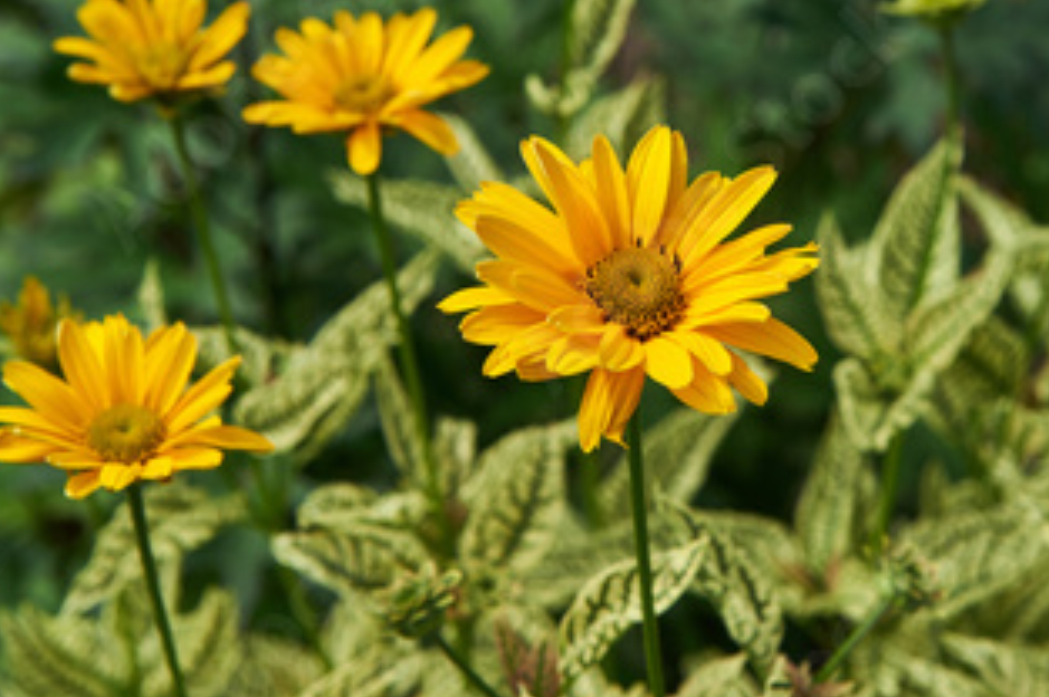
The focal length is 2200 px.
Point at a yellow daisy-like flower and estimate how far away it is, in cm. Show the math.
Location: (631, 279)
Edge pixels: (457, 216), (816, 353)
Apparent size = sqrt((816 - 457)^2 + (353 - 216)^2) = 384 px
True size ≈ 6.7 cm
Distance = focal length * true size / apparent size = 2200 * 6.7 / 384 = 38.4 cm
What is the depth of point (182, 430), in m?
0.40
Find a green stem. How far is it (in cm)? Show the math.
Location: (403, 343)
Edge pixels: (373, 172), (440, 511)
Apparent size = sqrt((440 - 373)^2 + (511 - 172)^2) = 346 px
True size ≈ 7.2 cm
Distance = focal length * true size / apparent size = 2200 * 7.2 / 346 = 45.8 cm
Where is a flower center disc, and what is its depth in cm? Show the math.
Location: (638, 289)
Edge pixels: (591, 266), (682, 313)
Apparent size = sqrt((682 - 591)^2 + (313 - 266)^2) = 102 px
True size ≈ 1.8 cm
Distance = focal length * true size / apparent size = 2200 * 1.8 / 102 = 38.8 cm
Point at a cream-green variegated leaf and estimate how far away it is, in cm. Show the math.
Location: (621, 604)
Edge pixels: (561, 651), (705, 541)
Apparent size = sqrt((705 - 561)^2 + (651 - 541)^2) = 181 px
True size ≈ 3.6 cm
Distance = focal length * true size / apparent size = 2200 * 3.6 / 181 = 43.8 cm
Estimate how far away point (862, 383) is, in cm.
49.5
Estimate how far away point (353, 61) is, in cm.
44.6
